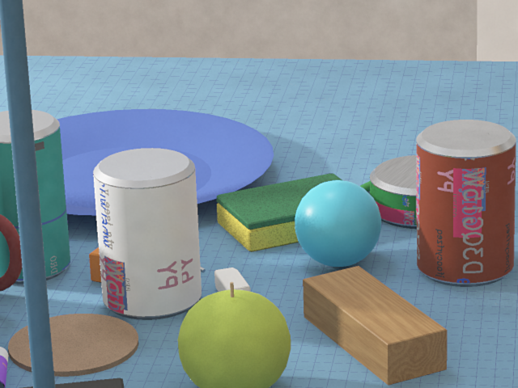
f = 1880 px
Query: Kindly provide the distance between the coaster at 80,344 and the ball at 337,223.
[a] 22 cm [b] 46 cm [c] 32 cm [d] 66 cm
Result: [a]
Query: In this picture, how far from the camera is the can at 465,202?
[a] 138 cm [b] 1273 cm [c] 289 cm [d] 607 cm
Result: [a]
Query: Tell me the distance from the viewpoint to the ball at 337,223.
[a] 78 cm [b] 141 cm [c] 257 cm [d] 43 cm
Result: [b]
Query: Compute the depth of the coaster at 80,344 in camera coordinates.
[a] 196 cm [b] 133 cm [c] 90 cm
Result: [b]
Query: From this vantage point, how far off is the spot at 194,208?
[a] 277 cm [b] 137 cm [c] 68 cm [d] 33 cm
Result: [b]
Query: What's the camera's distance to the spot at 481,240?
[a] 139 cm [b] 281 cm
Result: [a]
